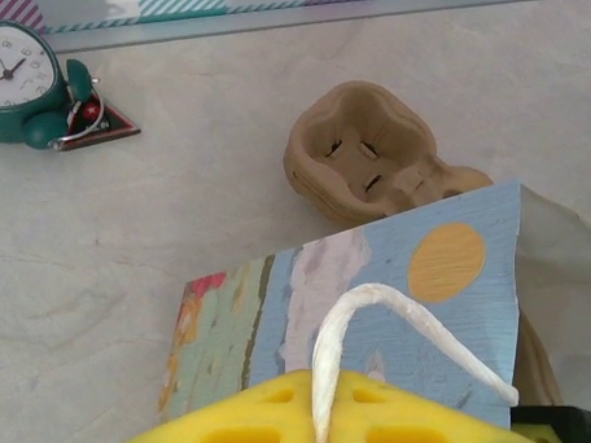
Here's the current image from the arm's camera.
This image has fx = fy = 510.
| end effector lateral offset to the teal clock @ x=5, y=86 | left: 24.2 cm |
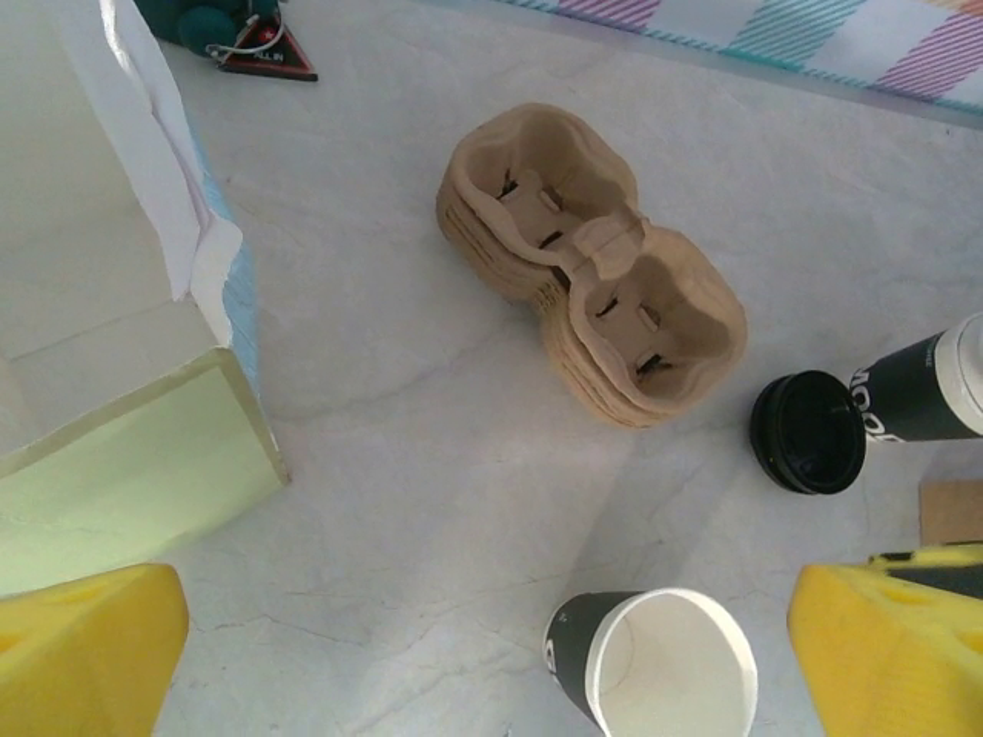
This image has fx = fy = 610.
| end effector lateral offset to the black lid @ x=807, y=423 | right: 24.4 cm |
